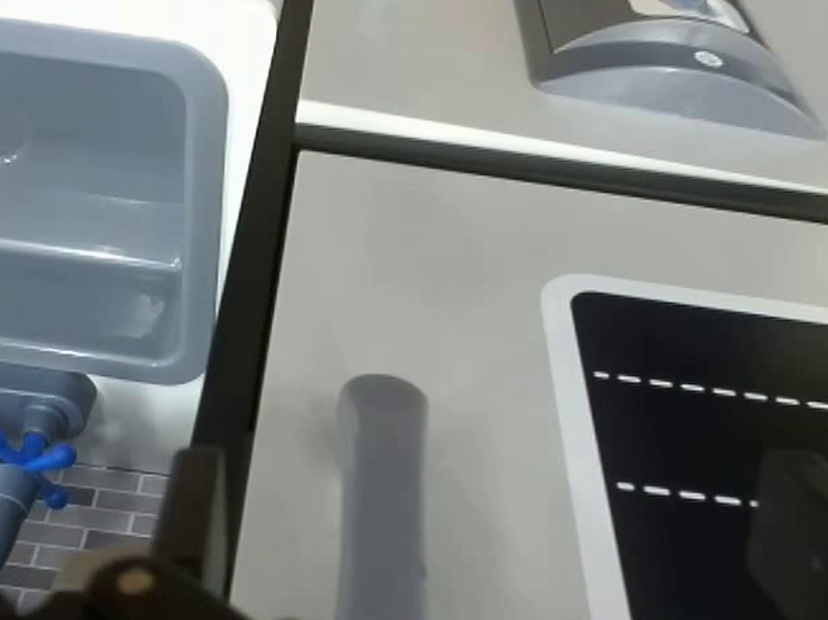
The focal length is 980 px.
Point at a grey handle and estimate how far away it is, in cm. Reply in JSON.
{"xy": [381, 401], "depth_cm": 20.7}
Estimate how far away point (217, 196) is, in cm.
43.9
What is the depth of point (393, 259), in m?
0.29
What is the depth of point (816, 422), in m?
0.25
